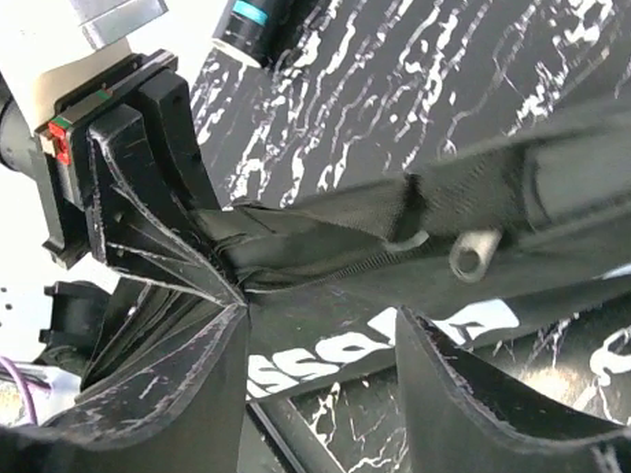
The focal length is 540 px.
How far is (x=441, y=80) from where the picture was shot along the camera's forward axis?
443 mm

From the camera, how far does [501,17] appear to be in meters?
0.416

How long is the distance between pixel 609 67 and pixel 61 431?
0.379m

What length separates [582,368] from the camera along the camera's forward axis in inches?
11.94

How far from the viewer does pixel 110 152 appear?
0.718 ft

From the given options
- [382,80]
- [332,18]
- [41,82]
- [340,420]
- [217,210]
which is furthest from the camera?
[332,18]

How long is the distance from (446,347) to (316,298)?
16.8cm

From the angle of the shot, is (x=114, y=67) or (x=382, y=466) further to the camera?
(x=382, y=466)

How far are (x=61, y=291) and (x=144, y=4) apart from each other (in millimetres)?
414

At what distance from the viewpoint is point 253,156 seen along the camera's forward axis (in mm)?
619

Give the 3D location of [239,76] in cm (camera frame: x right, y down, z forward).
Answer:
(-9.7, -20.4, 69.1)

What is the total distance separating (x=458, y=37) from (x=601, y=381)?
29.1 cm

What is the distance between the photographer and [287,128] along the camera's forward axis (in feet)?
1.915

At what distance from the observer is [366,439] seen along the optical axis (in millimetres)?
398

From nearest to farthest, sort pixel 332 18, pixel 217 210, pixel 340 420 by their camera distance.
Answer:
pixel 217 210, pixel 340 420, pixel 332 18

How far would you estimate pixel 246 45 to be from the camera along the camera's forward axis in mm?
624

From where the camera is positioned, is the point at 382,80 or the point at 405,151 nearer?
the point at 405,151

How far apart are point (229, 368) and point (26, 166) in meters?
0.181

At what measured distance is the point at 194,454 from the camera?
86 millimetres

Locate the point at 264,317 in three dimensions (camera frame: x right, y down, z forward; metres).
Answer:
(-0.029, 0.046, 0.303)

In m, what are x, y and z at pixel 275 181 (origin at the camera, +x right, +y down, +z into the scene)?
(-0.042, -0.058, 0.573)

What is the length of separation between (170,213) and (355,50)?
0.349m

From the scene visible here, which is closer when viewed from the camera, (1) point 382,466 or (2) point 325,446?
(1) point 382,466
